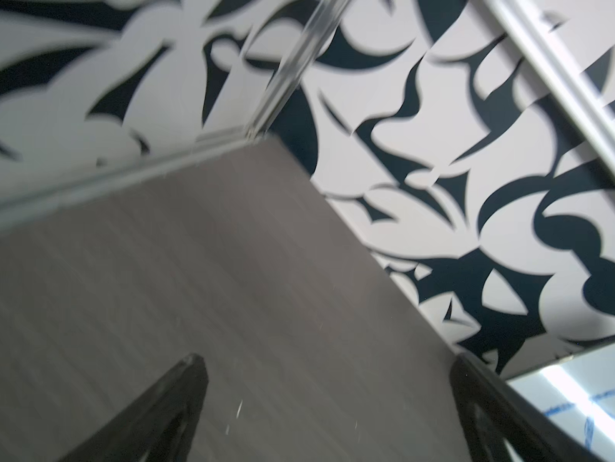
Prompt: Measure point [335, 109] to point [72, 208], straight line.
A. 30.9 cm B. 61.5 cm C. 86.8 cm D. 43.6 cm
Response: D. 43.6 cm

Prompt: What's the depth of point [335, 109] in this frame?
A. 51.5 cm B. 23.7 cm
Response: A. 51.5 cm

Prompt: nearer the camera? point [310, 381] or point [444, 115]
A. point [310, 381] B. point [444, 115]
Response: A. point [310, 381]

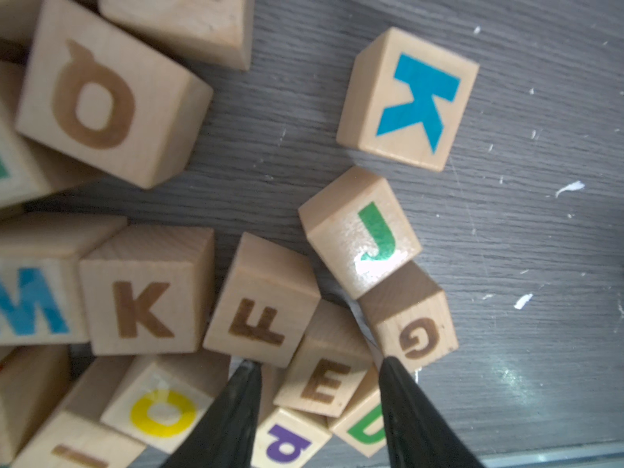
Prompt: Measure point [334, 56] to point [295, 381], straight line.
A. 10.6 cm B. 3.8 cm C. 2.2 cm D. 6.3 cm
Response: A. 10.6 cm

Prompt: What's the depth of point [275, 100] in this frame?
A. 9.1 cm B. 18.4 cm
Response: A. 9.1 cm

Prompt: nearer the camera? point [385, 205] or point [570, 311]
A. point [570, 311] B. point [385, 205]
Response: B. point [385, 205]

